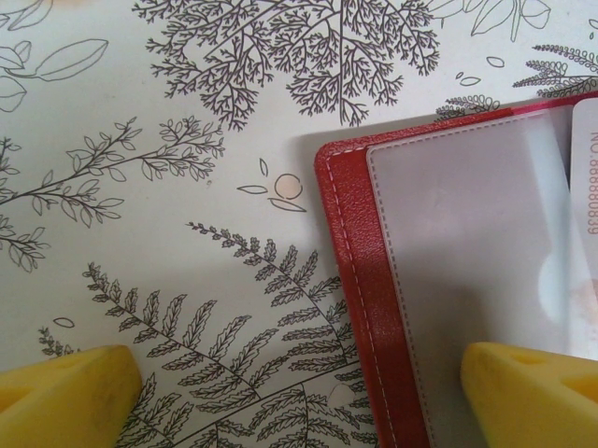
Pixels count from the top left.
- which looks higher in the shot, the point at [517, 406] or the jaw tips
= the jaw tips
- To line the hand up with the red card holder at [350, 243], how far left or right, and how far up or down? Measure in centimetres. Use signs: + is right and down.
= 1.1, -2.6
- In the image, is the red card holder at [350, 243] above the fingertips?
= yes
